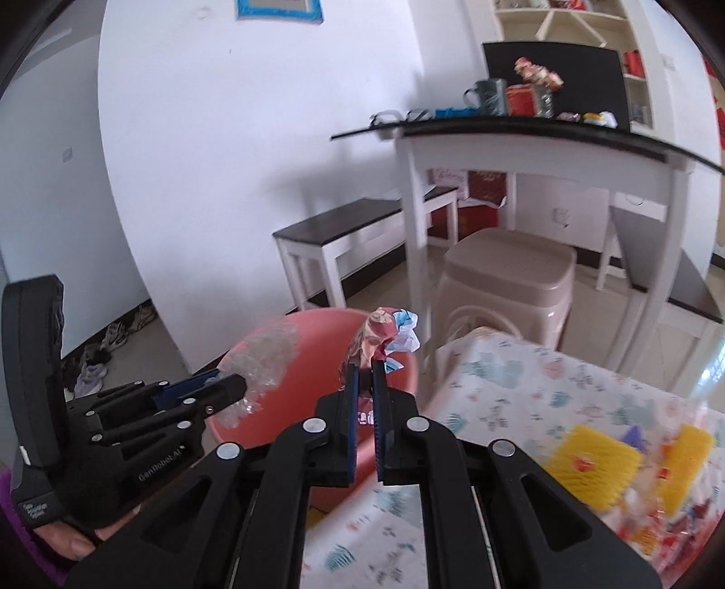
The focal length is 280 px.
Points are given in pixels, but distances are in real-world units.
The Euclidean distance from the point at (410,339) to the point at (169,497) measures 0.128 m.
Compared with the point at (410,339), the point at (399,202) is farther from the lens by 0.964 m.
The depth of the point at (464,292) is 0.532 m.
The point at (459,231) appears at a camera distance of 1.609 m.
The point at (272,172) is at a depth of 0.928 m.
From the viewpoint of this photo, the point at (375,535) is 0.151 m away.
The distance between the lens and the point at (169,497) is 0.043 m.
